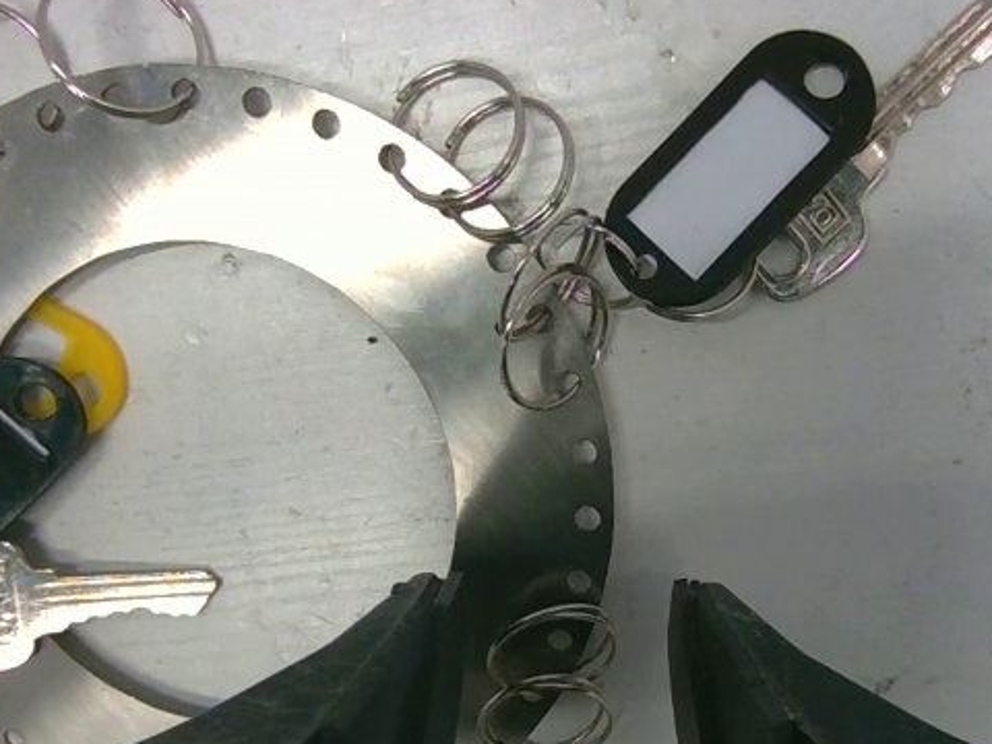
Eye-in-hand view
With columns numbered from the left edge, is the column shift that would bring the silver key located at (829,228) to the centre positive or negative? negative
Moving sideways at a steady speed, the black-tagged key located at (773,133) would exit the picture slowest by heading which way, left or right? left
